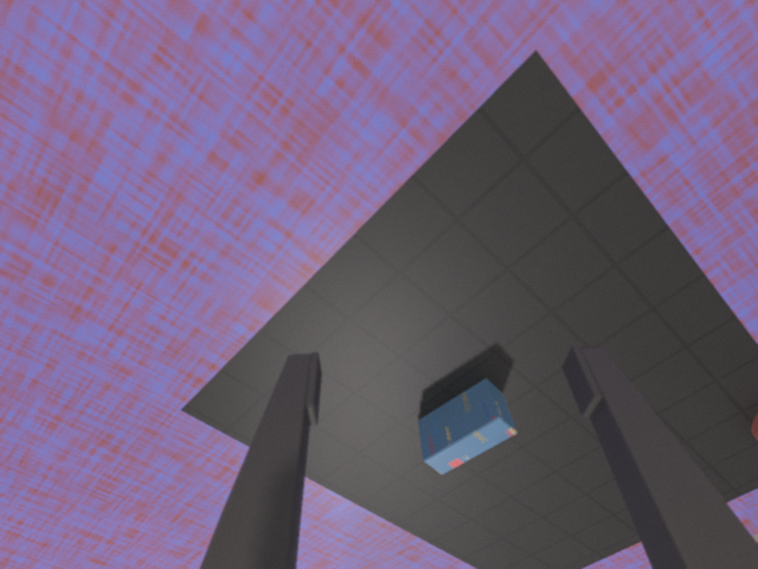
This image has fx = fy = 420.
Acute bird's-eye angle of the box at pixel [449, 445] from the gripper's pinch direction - 41 deg
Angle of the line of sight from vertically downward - 30 deg
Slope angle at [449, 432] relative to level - 90 deg
